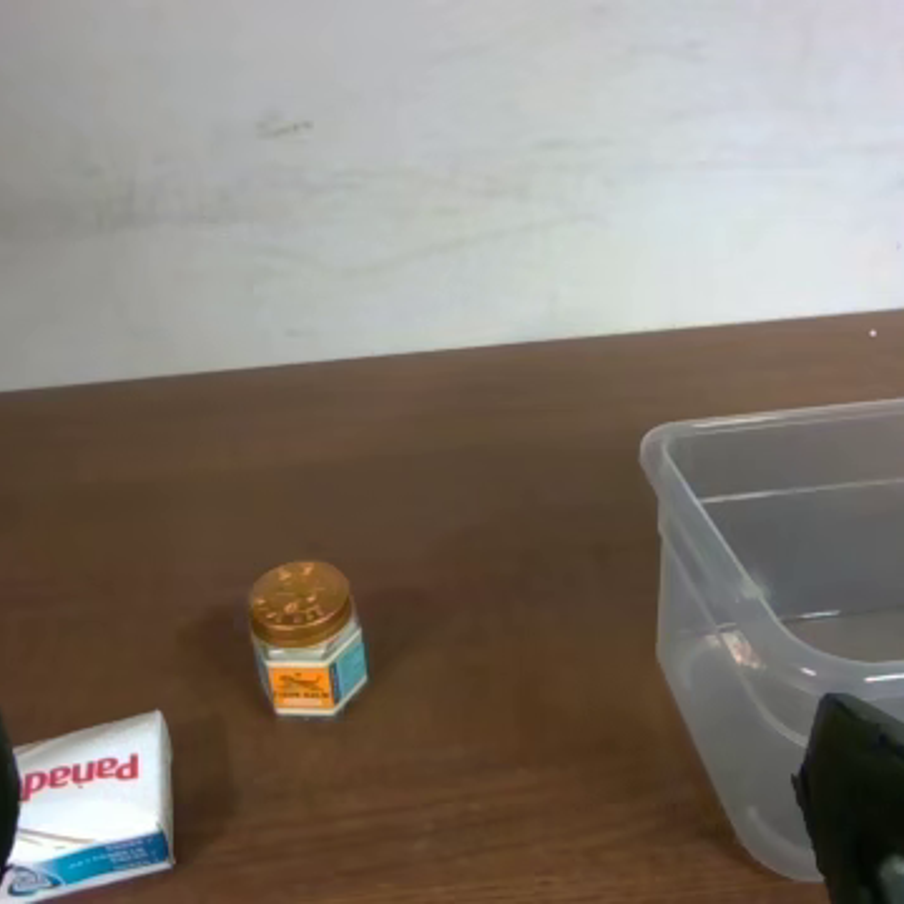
1. Give me a length estimate for the container at pixel (300,601).
6.0 centimetres.
2. Width across the container at pixel (300,601), please.
4.0 centimetres.
3. What's the camera's distance to the container at pixel (300,601)?
30.4 centimetres.
